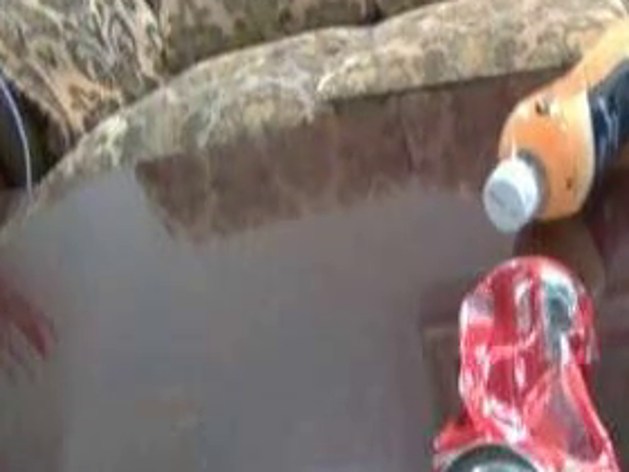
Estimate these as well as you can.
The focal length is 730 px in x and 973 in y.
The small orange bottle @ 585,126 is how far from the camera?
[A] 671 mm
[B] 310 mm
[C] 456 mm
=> C
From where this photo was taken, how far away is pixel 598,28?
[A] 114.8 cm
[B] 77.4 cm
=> A
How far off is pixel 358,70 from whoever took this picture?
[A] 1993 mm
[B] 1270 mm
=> B
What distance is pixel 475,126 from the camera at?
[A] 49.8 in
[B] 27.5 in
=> B
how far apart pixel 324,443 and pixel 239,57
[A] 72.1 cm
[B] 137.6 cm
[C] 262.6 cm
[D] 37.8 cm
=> B
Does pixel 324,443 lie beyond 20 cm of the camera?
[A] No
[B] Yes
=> B
